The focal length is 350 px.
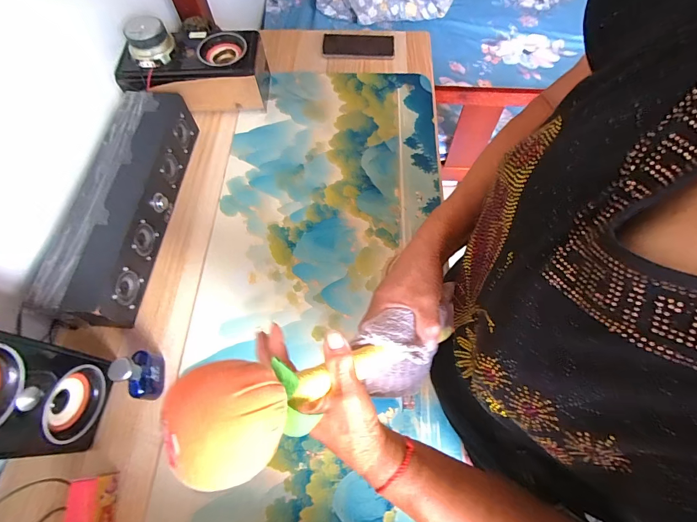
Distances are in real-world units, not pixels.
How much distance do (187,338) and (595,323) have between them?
0.516 meters

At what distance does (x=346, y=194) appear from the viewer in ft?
2.051

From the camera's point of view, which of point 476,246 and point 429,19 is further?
point 429,19

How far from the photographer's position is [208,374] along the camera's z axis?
23.0cm

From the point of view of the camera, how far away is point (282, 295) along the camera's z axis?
0.548 metres

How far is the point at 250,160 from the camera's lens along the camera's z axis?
0.672 m

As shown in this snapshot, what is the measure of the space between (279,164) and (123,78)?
1.068ft

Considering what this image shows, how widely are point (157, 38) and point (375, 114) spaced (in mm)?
416

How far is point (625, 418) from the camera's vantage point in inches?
6.73

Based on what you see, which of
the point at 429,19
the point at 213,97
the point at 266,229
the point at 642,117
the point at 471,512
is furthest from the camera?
the point at 429,19

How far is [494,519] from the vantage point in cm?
27.1

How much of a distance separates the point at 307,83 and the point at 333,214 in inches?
13.45

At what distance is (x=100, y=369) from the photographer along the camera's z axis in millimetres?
454

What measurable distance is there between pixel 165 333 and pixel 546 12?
1956 millimetres

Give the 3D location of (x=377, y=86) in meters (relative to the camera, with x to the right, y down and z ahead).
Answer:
(0.061, -0.370, 0.742)

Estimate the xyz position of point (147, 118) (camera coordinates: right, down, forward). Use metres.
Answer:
(-0.344, -0.244, 0.602)

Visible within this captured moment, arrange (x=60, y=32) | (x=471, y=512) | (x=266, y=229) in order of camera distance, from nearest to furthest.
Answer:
(x=471, y=512)
(x=266, y=229)
(x=60, y=32)

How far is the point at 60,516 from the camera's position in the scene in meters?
0.441

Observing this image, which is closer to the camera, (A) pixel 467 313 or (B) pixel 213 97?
(A) pixel 467 313

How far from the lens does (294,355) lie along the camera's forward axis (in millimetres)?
504

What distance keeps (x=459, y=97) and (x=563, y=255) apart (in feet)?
3.052

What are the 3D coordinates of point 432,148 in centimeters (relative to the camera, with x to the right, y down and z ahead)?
(16.0, -21.5, 67.1)

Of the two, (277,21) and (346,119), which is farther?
(277,21)
